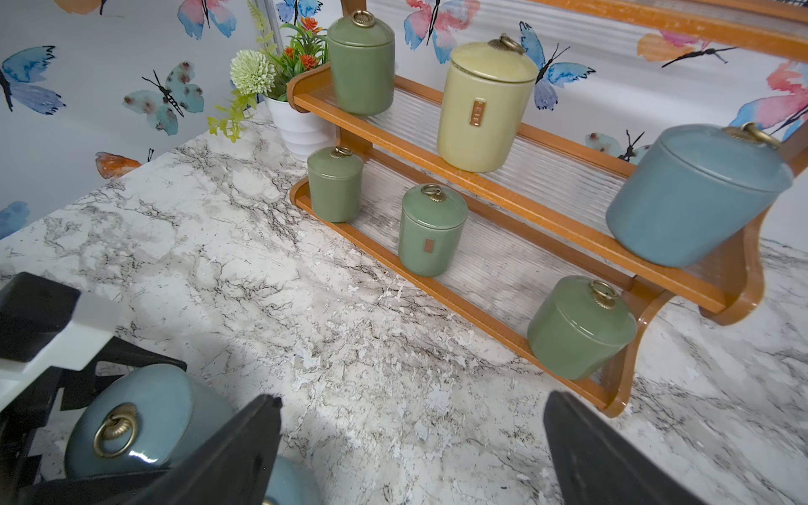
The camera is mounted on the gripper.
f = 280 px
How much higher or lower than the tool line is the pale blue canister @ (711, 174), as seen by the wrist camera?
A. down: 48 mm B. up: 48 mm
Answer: B.
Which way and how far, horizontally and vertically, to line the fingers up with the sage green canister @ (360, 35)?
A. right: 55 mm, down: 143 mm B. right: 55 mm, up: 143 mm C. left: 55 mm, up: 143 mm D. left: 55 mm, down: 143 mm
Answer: C.
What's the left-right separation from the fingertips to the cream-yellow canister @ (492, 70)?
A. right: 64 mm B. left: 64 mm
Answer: A.
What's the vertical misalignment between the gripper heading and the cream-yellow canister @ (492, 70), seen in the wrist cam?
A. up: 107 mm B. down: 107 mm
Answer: A.
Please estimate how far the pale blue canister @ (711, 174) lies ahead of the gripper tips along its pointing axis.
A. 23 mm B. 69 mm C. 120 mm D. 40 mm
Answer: C.
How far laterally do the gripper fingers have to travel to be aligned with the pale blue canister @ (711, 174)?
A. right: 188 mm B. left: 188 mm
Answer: A.
